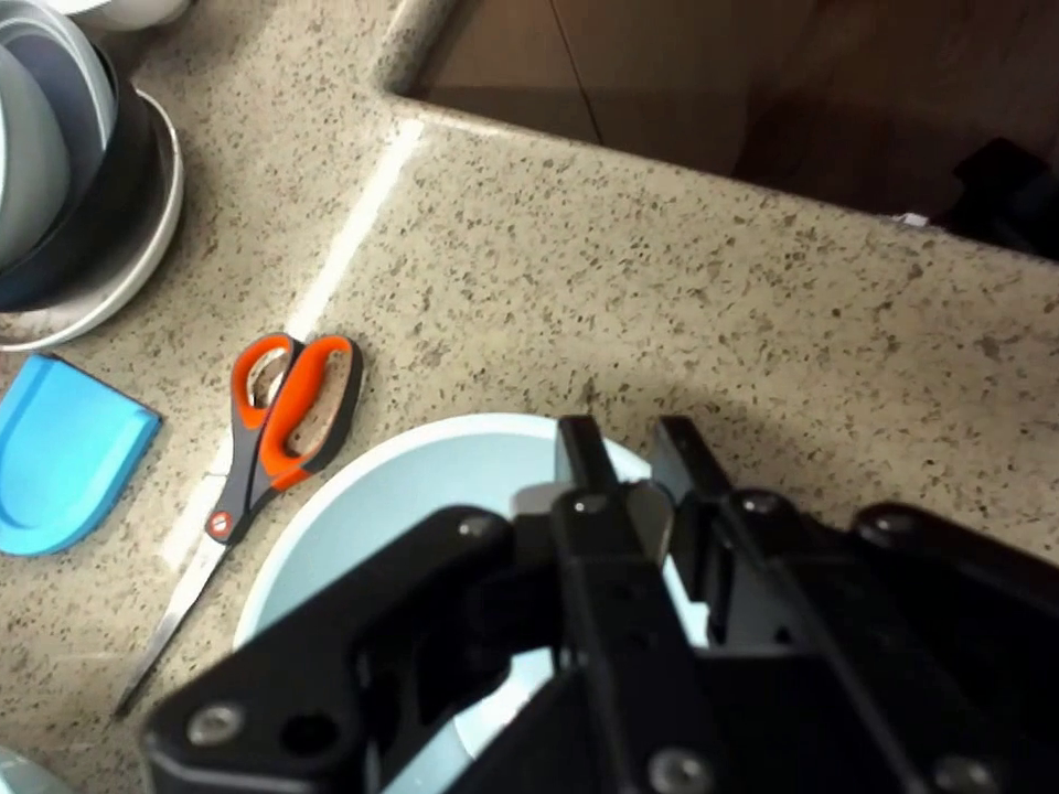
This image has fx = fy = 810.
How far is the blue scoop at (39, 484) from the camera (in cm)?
42.8
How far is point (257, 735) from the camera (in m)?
0.082
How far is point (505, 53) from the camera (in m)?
0.602
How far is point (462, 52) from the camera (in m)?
0.551
